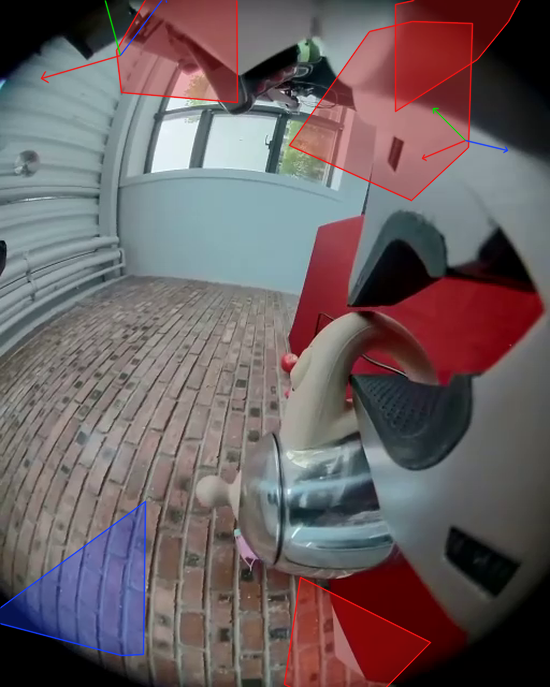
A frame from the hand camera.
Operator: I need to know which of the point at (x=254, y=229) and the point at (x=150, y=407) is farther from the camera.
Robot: The point at (x=254, y=229)
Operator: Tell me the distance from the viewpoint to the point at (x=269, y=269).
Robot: 1.56 metres
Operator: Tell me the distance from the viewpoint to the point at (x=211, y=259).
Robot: 1.47 metres
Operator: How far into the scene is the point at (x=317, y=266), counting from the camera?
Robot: 0.58 metres
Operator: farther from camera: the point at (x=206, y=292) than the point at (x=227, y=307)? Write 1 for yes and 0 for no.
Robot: 1
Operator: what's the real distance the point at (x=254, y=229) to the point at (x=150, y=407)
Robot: 1.57 metres
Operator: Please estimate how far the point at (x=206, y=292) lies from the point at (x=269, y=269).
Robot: 0.66 metres
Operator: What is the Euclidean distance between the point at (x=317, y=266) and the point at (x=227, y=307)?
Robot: 0.74 metres
